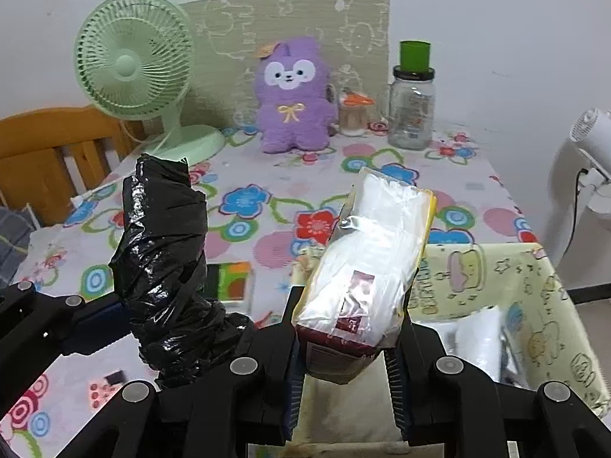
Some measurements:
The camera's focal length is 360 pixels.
Prompt: Measure the width of the purple plush toy from the image. A rough figure will do. Reply in plain English.
Response: Probably around 5 inches.

Prompt: Tell me the distance from the camera to the green fan. A rough figure will do. Reply in plain English.
Response: It's about 16 inches away.

Prompt: Estimate depth: the purple plush toy. A rough figure will do. Reply in plain English.
Response: Roughly 23 inches from the viewpoint.

